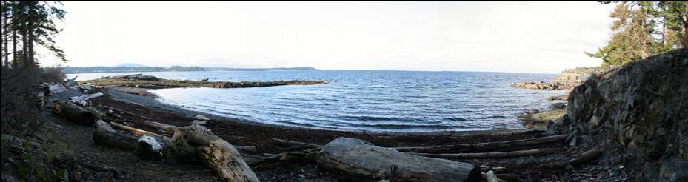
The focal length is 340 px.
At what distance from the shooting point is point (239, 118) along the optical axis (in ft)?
78.7

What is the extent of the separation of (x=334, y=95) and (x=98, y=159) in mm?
38199

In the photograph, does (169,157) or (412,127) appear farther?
(412,127)

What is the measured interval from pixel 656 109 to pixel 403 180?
6.74 m

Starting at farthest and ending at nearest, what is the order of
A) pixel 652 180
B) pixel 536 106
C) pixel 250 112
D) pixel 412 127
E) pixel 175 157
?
pixel 536 106, pixel 250 112, pixel 412 127, pixel 175 157, pixel 652 180

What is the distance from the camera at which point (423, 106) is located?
32.8 m

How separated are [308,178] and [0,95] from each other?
603cm

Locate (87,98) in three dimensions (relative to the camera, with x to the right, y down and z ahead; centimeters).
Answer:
(-1574, 43, 2088)

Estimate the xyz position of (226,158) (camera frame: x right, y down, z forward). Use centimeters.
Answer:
(-266, 153, 767)

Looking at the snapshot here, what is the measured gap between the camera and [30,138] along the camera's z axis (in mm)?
7438

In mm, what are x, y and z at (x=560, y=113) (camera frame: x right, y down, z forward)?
(13310, 1390, 20922)

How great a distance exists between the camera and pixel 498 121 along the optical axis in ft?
78.9

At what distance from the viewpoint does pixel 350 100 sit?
38.6 m

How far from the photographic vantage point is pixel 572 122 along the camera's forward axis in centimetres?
1400

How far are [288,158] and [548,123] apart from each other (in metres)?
13.1

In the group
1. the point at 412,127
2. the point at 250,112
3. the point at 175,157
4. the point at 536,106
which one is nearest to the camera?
the point at 175,157

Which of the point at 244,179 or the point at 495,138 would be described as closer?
the point at 244,179

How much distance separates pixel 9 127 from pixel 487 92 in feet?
181

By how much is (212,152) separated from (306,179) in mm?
2378

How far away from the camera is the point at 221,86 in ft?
204

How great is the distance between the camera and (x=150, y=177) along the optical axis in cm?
748

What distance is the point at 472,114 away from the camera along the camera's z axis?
91.2 feet

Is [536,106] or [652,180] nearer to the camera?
[652,180]
